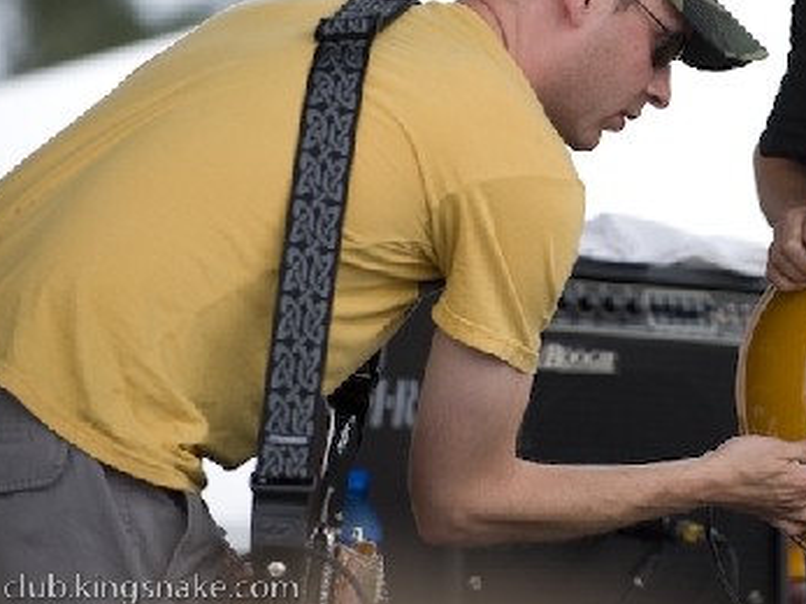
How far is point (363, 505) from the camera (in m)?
9.672
